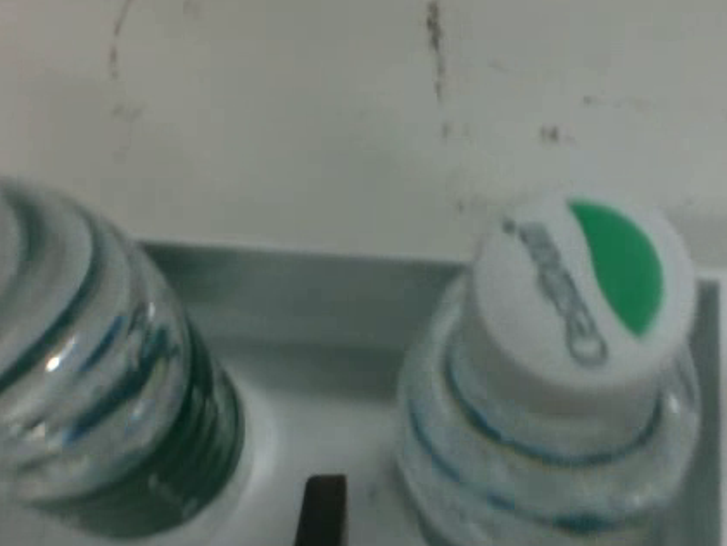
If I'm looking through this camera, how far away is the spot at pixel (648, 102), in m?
0.367 meters

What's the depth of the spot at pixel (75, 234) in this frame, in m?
0.199 meters

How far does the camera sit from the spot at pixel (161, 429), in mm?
228 millimeters

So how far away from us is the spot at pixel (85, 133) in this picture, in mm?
379 millimeters

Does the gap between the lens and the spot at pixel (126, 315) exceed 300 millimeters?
No

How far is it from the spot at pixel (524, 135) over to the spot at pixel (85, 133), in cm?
15.5 centimeters

